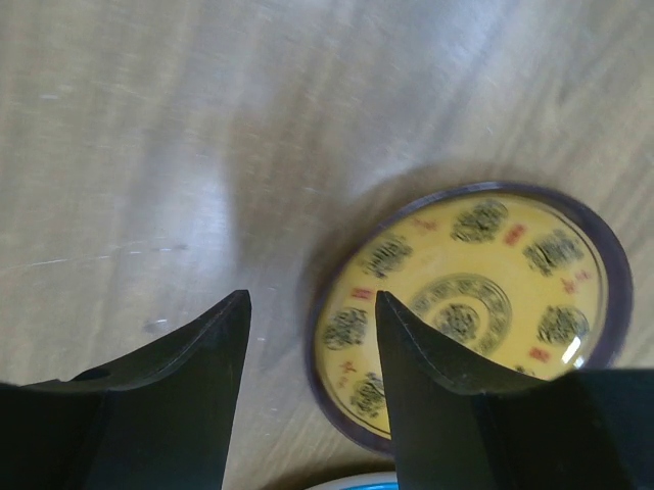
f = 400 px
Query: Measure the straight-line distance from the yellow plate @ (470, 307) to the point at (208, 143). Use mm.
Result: 138 mm
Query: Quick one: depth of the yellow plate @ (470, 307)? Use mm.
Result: 190 mm
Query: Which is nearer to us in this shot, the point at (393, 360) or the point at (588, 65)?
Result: the point at (393, 360)
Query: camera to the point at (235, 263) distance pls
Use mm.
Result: 176 mm
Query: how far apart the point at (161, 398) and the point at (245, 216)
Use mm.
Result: 106 mm
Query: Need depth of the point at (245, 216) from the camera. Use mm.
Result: 168 mm
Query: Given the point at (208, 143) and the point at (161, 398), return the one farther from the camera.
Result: the point at (208, 143)
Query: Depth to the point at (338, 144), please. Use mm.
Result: 160 mm
